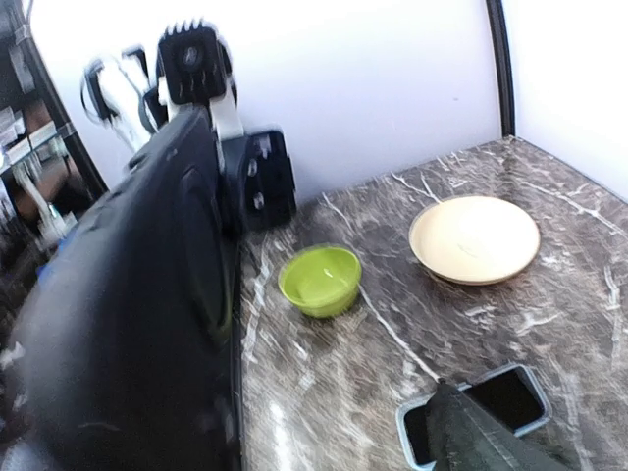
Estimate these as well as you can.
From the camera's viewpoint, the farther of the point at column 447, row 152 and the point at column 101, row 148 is the point at column 447, row 152.
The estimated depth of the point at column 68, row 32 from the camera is 48.8 cm.
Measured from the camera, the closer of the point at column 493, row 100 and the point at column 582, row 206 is the point at column 582, row 206.
